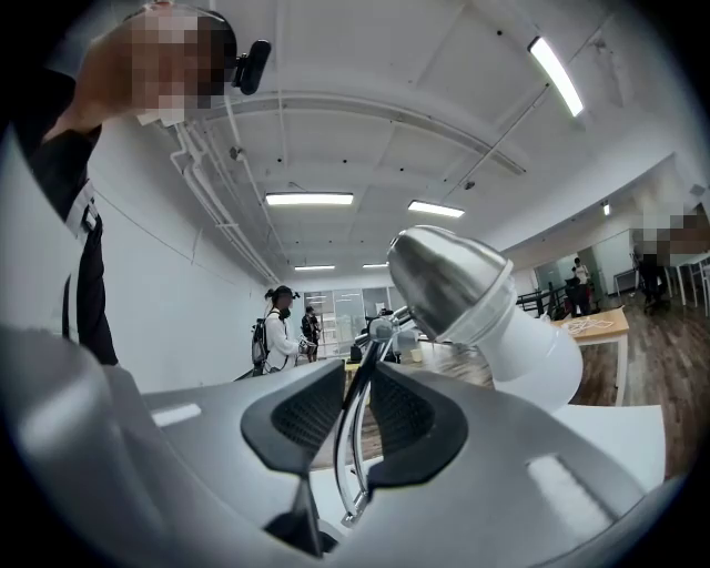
the spot at pixel (250, 215) camera range ... 2.97m
lens-to-spot at pixel (302, 163) distance ... 2.31m
measured depth of the spot at pixel (385, 216) ... 4.17m
the spot at pixel (507, 232) depth estimate ... 2.85m
the spot at pixel (265, 285) camera depth ... 5.66m
nearest pick (the spot at pixel (353, 215), the spot at pixel (317, 190)) ... the spot at pixel (317, 190)
straight-line distance the spot at pixel (385, 216) to the spot at pixel (265, 285) ... 4.75m
spatial distance the spot at pixel (317, 190) to the spot at pixel (353, 215) ... 1.24m
